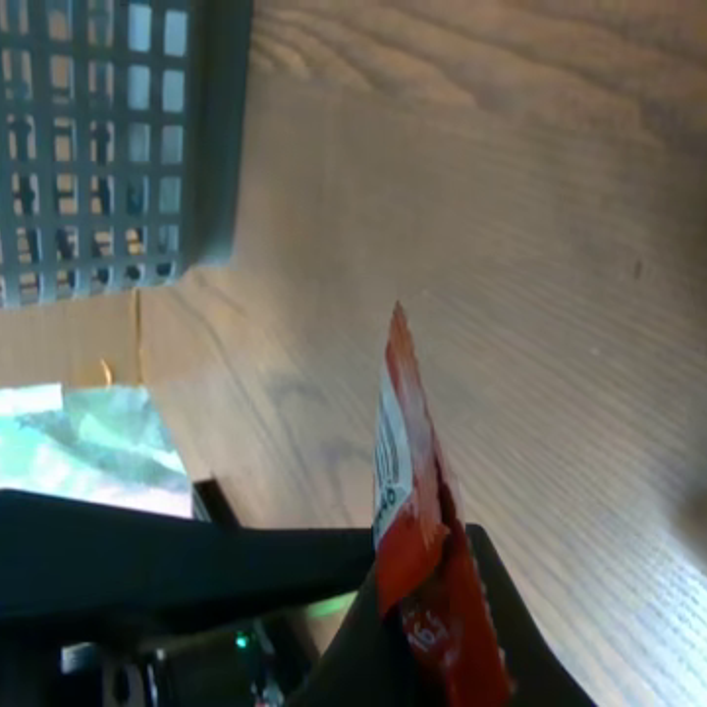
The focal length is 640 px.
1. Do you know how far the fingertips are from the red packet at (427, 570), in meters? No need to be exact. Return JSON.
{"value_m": 0.02}
